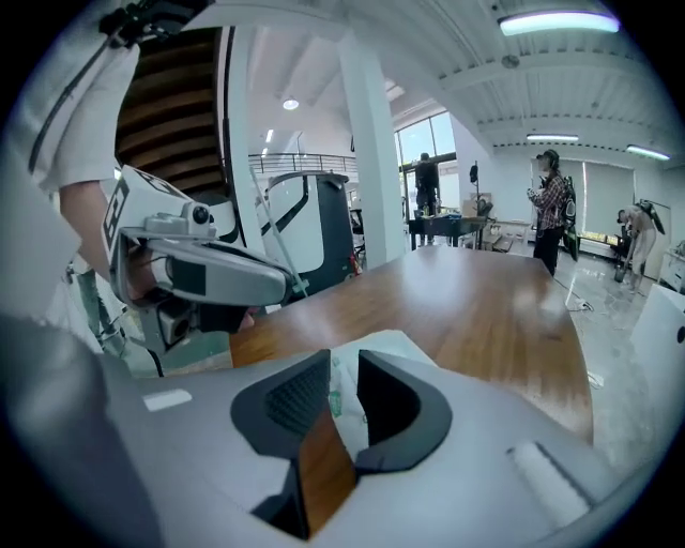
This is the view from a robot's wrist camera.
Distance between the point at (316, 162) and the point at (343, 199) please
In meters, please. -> 6.541
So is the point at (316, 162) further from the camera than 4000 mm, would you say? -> Yes.
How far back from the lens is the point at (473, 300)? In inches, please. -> 12.2
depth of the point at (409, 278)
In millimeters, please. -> 473
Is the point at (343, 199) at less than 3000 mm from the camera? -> Yes.
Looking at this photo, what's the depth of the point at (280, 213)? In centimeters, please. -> 119.5
